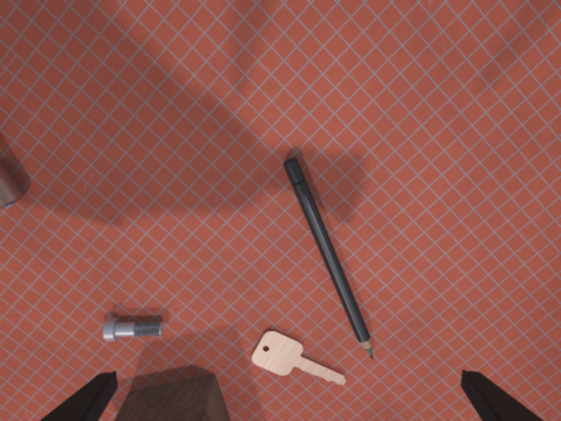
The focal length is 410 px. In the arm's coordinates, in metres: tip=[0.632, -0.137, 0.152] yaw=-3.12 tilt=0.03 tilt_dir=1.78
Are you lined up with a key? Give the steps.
Key: pixel (289, 357)
Where the gripper would land: (286, 257)
Error right in the image ~ 0.002 m
Error up in the image ~ -0.061 m
Image right, in the arm's axes = (cos(yaw), sin(yaw)) = (cos(-3.12), sin(-3.12)) = (-1.000, -0.022)
Image up, in the arm's axes = (-sin(yaw), cos(yaw)) = (0.022, -1.000)
Move = error right * image right + error up * image up = 0.002 * (-1.000, -0.022) + (-0.061) * (0.022, -1.000) = (-0.003, 0.061) m
Target = tip + move = (0.632, -0.137) + (-0.003, 0.061) = (0.629, -0.076) m
Distance to move = sqrt((-0.003)**2 + 0.061**2) = 0.061 m
Lined up (within 0.02 m)? 0.061 >= 0.02, so no
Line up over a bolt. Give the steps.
Bolt: pixel (130, 329)
Where the gripper would land: (286, 257)
Error right in the image ~ -0.086 m
Error up in the image ~ -0.037 m
Image right, in the arm's axes = (cos(yaw), sin(yaw)) = (cos(-3.12), sin(-3.12)) = (-1.000, -0.022)
Image up, in the arm's axes = (-sin(yaw), cos(yaw)) = (0.022, -1.000)
Move = error right * image right + error up * image up = -0.086 * (-1.000, -0.022) + (-0.037) * (0.022, -1.000) = (0.085, 0.039) m
Target = tip + move = (0.632, -0.137) + (0.085, 0.039) = (0.717, -0.098) m
Distance to move = sqrt(0.085**2 + 0.039**2) = 0.094 m
Lined up before moving (within 0.02 m)? 0.094 >= 0.02, so no
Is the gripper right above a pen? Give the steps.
Pen: pixel (328, 252)
Where the gripper would land: (286, 257)
Error right in the image ~ 0.021 m
Error up in the image ~ 0.007 m
Image right, in the arm's axes = (cos(yaw), sin(yaw)) = (cos(-3.12), sin(-3.12)) = (-1.000, -0.022)
Image up, in the arm's axes = (-sin(yaw), cos(yaw)) = (0.022, -1.000)
Move = error right * image right + error up * image up = 0.021 * (-1.000, -0.022) + 0.007 * (0.022, -1.000) = (-0.021, -0.007) m
Target = tip + move = (0.632, -0.137) + (-0.021, -0.007) = (0.611, -0.144) m
Distance to move = sqrt((-0.021)**2 + (-0.007)**2) = 0.022 m
Lined up (within 0.02 m)? 0.022 >= 0.02, so no
